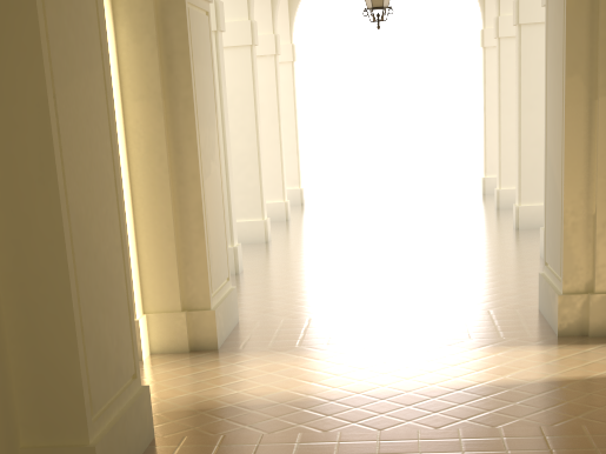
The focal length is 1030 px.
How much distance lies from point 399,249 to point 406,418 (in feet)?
32.1

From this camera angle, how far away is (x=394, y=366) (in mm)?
9663

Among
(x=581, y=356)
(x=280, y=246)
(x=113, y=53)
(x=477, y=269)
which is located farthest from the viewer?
(x=280, y=246)

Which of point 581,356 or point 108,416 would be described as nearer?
point 108,416

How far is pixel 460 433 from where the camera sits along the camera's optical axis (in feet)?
24.7

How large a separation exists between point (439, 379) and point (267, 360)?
6.28 ft

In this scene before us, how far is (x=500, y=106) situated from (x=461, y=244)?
19.7 feet

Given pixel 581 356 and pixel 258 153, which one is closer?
pixel 581 356

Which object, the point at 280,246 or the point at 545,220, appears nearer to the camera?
the point at 545,220

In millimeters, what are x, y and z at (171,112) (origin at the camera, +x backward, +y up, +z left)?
(-10648, 1126, 1324)

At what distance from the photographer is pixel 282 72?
89.1 ft

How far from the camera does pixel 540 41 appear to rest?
1906cm

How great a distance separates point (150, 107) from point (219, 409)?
3.47 meters

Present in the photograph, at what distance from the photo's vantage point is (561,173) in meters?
10.5

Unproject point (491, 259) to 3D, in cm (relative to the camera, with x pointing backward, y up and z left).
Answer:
(-1597, -51, -287)

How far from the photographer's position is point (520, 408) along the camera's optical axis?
806cm

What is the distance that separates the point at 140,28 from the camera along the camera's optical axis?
34.4ft

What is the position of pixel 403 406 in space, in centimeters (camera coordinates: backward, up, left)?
(-832, -145, -82)

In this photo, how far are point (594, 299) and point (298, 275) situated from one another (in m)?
5.97

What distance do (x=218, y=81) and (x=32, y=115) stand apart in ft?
31.9

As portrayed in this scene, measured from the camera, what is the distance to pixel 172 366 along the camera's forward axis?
10.2 meters

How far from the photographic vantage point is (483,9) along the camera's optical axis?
26602 millimetres

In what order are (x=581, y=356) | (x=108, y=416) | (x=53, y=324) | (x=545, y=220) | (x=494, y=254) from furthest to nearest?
(x=494, y=254) → (x=545, y=220) → (x=581, y=356) → (x=108, y=416) → (x=53, y=324)
